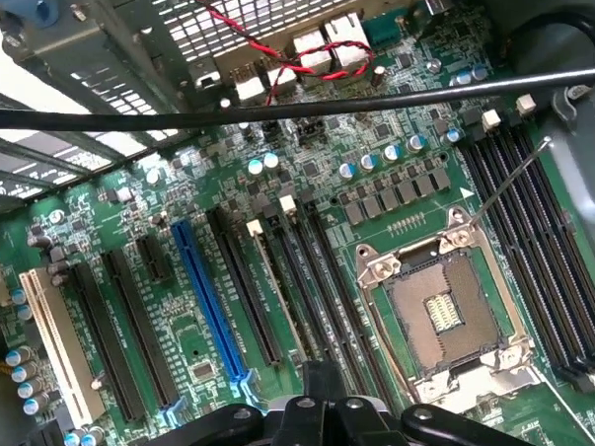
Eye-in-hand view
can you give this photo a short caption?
green motherboard inside a computer case
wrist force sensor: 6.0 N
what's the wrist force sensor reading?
The wrist force sensor reads 6.0 N.
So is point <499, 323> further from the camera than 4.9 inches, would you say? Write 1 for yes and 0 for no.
1
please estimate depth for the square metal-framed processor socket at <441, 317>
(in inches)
8.4 inches
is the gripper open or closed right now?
The gripper looks closed.
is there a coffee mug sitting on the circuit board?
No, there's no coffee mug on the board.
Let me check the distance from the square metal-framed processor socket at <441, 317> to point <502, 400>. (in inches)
2.2 inches
